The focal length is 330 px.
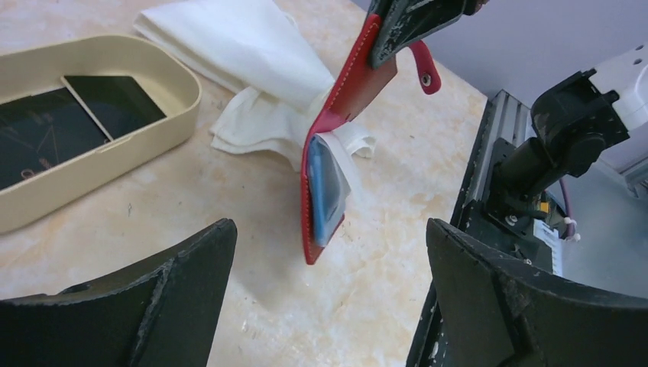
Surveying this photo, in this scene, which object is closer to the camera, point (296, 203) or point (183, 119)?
point (183, 119)

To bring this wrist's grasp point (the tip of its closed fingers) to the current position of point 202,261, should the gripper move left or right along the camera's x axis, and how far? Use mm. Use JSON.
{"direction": "left", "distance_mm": 43}

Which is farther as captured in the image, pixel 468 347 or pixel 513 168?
pixel 513 168

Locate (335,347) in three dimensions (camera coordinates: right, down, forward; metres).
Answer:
(0.005, 0.116, 0.233)

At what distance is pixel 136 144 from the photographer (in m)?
0.227

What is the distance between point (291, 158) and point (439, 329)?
0.635ft

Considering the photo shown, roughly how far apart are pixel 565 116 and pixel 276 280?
342mm

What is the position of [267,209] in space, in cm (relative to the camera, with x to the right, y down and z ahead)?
(-5.3, 2.2, 27.9)

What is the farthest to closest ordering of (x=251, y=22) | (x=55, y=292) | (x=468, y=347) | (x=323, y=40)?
(x=323, y=40), (x=251, y=22), (x=55, y=292), (x=468, y=347)

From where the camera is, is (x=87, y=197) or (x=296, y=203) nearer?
(x=87, y=197)

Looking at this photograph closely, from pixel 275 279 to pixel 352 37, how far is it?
0.446 m

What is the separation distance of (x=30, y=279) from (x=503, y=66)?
2.496ft

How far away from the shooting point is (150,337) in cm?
8.0

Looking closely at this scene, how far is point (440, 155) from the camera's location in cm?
44.0

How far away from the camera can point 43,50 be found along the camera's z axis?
0.767 feet

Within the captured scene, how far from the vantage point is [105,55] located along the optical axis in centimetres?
27.3

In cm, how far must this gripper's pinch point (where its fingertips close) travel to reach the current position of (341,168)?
6.0

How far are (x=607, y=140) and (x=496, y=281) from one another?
370 mm

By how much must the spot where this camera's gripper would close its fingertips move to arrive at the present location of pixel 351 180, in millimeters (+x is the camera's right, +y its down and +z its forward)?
(14, -21, 58)

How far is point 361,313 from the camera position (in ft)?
0.843

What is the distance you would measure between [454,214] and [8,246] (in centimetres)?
38.1

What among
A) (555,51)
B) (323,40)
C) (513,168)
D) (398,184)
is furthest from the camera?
(555,51)

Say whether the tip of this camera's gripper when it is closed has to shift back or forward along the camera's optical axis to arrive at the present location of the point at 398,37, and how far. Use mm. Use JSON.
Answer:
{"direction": "forward", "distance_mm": 49}

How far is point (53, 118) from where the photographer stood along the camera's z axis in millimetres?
234

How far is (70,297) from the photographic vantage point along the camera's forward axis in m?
0.062

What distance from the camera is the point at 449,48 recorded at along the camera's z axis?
68.2 cm

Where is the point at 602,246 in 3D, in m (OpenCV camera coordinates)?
(0.386, 0.089, 0.461)
